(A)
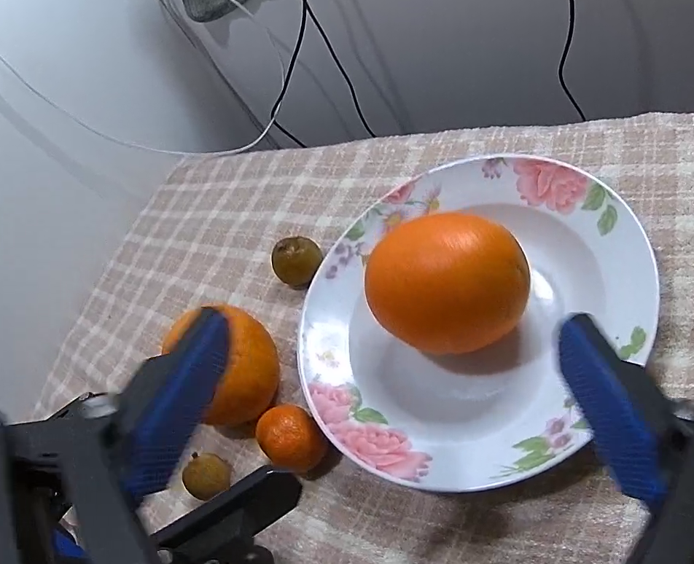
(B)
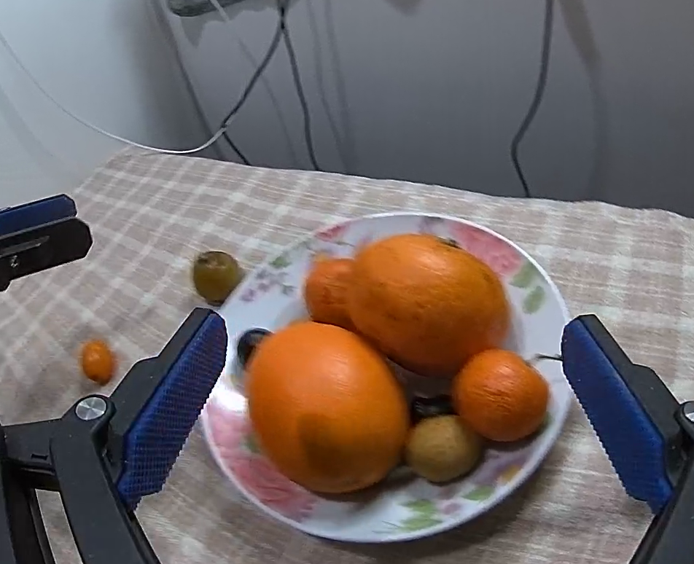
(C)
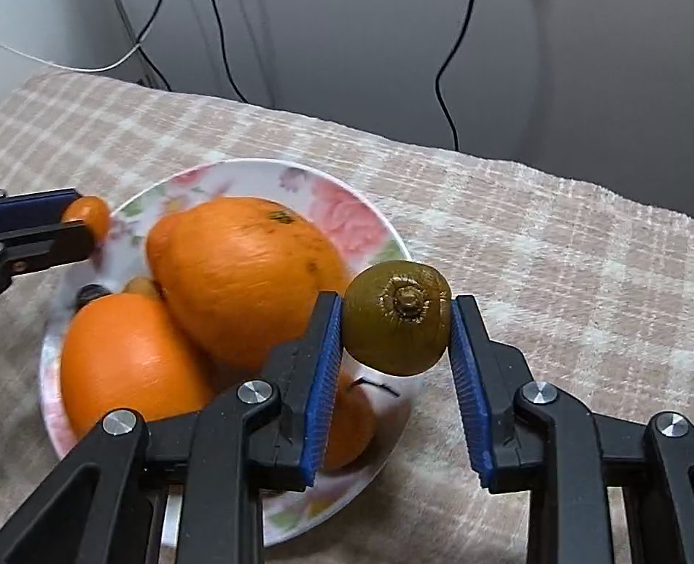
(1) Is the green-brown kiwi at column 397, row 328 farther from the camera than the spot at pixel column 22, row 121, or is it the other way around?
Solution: The spot at pixel column 22, row 121
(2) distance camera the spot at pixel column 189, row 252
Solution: 14 centimeters
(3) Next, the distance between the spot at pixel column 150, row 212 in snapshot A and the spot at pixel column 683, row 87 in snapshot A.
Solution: 60 centimeters
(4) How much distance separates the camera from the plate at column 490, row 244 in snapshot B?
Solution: 23 centimeters
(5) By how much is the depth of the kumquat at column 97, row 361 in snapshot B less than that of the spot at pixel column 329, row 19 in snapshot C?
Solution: 10 centimeters
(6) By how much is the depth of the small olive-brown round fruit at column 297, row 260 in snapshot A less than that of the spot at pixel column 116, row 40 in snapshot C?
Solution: 21 centimeters
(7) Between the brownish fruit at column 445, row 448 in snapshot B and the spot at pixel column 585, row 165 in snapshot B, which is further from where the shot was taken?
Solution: The spot at pixel column 585, row 165 in snapshot B
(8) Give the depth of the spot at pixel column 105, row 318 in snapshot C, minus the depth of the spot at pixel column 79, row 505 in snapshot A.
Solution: 9 centimeters
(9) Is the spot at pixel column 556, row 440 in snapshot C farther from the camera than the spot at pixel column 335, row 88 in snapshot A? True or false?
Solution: False
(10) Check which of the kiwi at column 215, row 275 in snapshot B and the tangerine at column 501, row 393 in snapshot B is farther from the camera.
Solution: The kiwi
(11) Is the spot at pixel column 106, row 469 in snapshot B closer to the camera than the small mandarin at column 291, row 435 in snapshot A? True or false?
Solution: True
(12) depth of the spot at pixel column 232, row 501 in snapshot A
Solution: 12 centimeters
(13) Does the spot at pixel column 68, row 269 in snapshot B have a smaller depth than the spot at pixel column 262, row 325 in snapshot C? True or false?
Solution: False
